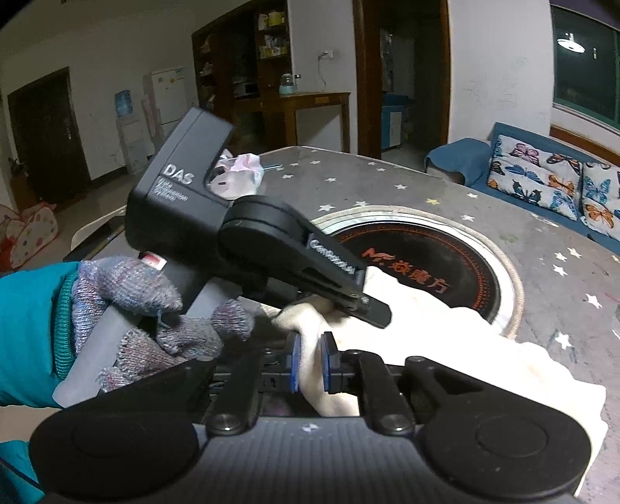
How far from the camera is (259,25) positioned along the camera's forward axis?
2483mm

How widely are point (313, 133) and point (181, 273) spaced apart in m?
2.987

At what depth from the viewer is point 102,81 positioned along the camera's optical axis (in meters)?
2.669

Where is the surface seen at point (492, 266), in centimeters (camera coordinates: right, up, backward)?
(23.9, 0.3, -32.2)

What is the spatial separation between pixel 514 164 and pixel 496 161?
129 mm

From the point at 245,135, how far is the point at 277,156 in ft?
9.681

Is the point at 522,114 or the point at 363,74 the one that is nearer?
the point at 522,114

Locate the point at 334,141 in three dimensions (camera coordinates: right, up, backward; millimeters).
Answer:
(247, 1259, -2671)

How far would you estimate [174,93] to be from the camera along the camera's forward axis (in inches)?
129.93

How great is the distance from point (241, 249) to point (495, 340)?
0.199m

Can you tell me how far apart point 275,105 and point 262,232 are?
227.8cm

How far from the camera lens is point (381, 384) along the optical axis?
73 millimetres

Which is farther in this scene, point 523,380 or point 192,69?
point 192,69

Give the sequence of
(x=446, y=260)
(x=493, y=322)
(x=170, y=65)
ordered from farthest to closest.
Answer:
1. (x=170, y=65)
2. (x=446, y=260)
3. (x=493, y=322)

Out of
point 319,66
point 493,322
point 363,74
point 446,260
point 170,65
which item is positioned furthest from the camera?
point 170,65

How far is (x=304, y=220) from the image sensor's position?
0.450 ft

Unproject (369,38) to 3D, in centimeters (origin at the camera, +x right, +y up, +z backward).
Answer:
(52.9, 202.9, -191.1)

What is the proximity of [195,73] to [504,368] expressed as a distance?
510.9 cm

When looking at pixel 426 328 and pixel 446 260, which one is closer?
pixel 426 328

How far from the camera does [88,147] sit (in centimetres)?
299.9

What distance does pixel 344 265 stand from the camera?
0.156 metres

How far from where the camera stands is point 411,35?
9.215 ft

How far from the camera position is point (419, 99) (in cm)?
317.9
